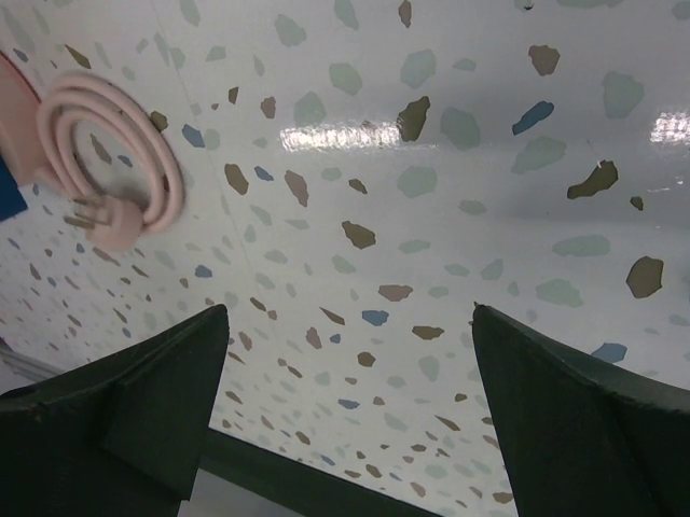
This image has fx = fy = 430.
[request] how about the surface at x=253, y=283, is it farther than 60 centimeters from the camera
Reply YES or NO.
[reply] NO
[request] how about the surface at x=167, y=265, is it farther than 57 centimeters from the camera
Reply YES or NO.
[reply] NO
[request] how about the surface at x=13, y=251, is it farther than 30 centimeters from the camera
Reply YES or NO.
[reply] YES
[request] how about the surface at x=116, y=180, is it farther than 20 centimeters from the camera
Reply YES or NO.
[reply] YES
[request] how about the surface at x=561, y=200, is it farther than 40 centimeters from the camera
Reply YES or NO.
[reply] NO
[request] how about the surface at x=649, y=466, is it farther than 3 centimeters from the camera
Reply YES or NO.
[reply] YES
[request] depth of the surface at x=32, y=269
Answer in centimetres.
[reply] around 44.7 centimeters
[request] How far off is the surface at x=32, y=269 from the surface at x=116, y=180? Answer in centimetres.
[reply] around 24.8 centimeters
